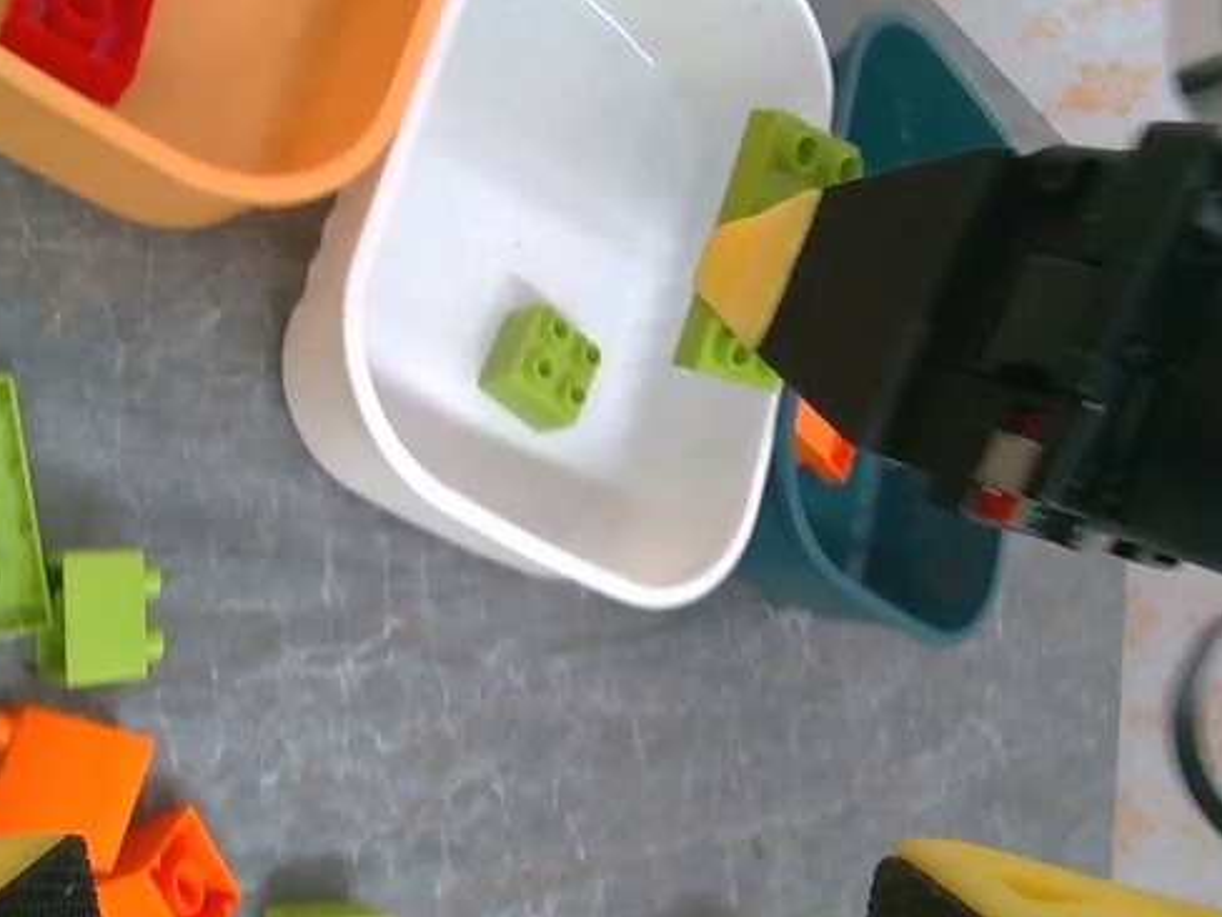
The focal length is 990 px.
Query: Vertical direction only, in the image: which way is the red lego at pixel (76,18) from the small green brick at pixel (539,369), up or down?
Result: up
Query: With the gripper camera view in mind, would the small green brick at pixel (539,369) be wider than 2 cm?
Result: yes
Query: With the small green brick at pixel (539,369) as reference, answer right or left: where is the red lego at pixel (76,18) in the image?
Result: left
